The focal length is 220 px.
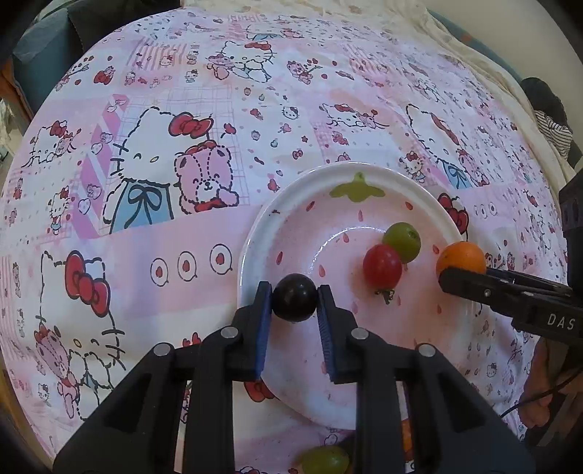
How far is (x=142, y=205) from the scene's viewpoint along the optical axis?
13.1 centimetres

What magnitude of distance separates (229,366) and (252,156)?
0.147 meters

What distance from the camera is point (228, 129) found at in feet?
0.561

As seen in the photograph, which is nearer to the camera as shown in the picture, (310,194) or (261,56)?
(310,194)

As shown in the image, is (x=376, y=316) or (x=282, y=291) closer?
(x=282, y=291)

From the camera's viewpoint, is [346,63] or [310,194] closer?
[310,194]

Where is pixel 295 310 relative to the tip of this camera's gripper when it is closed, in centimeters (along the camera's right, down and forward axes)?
(0.2, 0.4, -2.1)

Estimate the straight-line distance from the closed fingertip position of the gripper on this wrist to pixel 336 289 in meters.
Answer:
0.040

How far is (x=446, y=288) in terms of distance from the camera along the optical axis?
0.127 metres

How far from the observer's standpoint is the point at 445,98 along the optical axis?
297 millimetres

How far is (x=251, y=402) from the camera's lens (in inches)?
4.14

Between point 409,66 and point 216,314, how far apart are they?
514 mm

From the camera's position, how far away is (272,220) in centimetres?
14.2

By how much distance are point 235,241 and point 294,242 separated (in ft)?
0.133

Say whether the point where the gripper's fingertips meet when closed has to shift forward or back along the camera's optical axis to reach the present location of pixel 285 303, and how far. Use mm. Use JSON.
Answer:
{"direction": "back", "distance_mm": 21}

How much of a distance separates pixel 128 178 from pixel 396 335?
24.2 centimetres

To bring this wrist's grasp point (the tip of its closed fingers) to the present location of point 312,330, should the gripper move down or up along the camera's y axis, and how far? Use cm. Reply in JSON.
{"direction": "down", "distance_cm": 3.0}

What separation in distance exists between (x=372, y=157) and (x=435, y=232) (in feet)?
0.298

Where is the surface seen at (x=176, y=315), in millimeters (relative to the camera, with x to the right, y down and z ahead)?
(-73, 51, 122)

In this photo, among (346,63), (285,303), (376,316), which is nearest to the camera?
(285,303)

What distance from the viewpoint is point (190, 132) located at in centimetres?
16.4

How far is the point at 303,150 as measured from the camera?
18.1cm

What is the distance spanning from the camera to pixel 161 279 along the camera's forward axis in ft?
0.412

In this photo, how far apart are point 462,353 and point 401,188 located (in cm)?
16.7

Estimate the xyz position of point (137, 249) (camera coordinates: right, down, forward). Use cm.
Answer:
(-10.3, 1.1, 12.3)

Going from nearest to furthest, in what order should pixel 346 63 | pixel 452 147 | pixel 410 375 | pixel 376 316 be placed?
pixel 410 375, pixel 376 316, pixel 452 147, pixel 346 63

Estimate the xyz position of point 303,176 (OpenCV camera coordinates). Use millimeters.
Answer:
(7, -41, 155)
